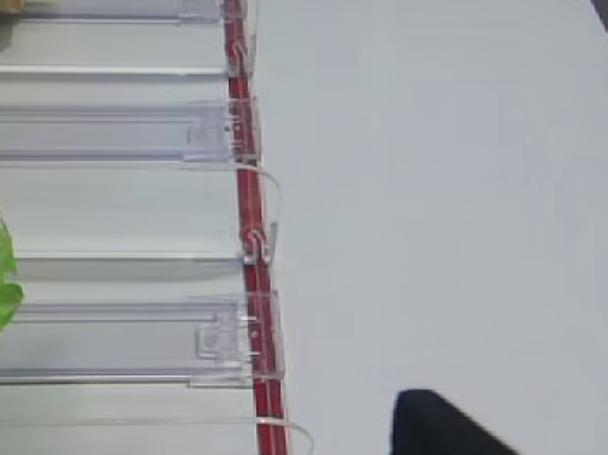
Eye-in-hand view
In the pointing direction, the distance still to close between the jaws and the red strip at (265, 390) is 17 cm.
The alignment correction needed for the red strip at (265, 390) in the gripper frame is 3 cm right and 10 cm down.
